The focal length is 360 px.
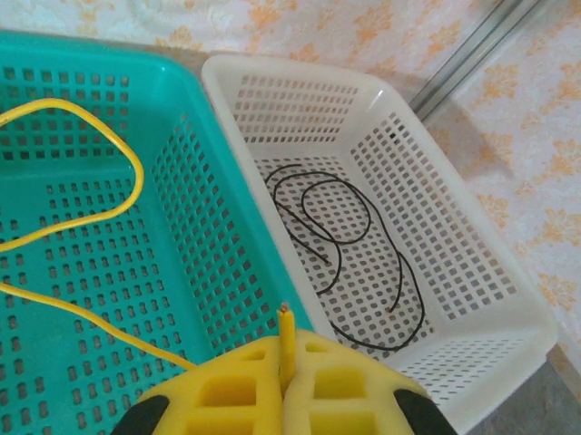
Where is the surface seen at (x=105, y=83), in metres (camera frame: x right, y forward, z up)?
(-0.141, 0.277, 0.106)

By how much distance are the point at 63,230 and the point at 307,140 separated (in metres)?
0.293

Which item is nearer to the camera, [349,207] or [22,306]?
[22,306]

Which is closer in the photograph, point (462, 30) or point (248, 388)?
point (248, 388)

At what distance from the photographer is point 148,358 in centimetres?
26.1

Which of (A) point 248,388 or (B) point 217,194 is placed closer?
(A) point 248,388

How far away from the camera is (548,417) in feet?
1.352

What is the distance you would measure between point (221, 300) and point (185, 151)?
0.403 feet

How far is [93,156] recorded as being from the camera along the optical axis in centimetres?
31.6

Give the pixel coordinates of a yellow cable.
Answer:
[288,338]

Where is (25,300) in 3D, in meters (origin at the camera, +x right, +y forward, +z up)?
(-0.183, 0.249, -0.058)

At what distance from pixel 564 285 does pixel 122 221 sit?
1.863ft

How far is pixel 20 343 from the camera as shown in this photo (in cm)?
23.3

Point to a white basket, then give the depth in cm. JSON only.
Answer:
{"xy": [427, 218], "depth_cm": 41.9}

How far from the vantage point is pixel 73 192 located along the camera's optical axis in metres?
0.303

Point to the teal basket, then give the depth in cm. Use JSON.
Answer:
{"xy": [210, 236], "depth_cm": 27.0}

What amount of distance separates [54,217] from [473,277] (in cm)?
40.8

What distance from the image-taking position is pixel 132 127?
1.030 feet

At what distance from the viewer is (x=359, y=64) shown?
0.447 m

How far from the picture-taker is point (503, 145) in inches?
20.44
